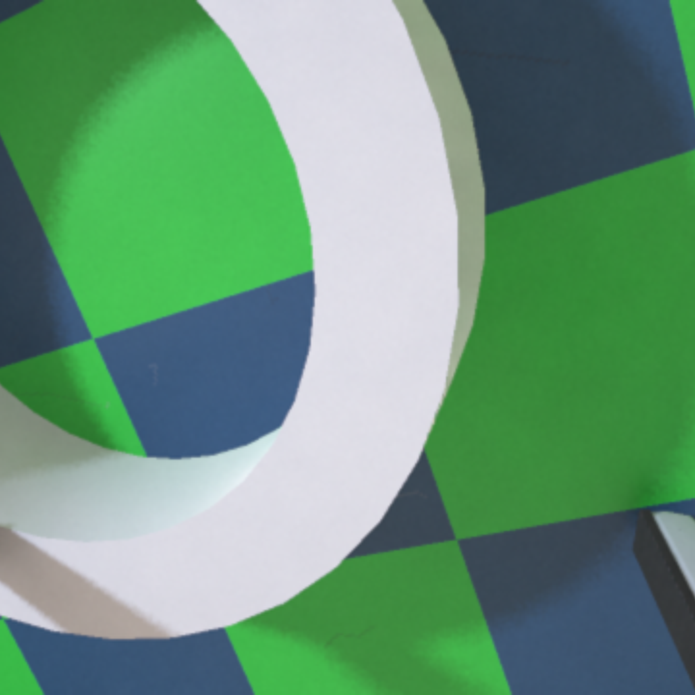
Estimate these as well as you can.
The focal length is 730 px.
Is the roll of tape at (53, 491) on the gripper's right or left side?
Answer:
left
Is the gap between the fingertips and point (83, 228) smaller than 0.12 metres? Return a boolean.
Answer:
true
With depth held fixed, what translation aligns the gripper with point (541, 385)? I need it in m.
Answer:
right 0.031 metres; up 0.018 metres
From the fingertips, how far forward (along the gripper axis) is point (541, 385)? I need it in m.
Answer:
roughly 0.009 metres
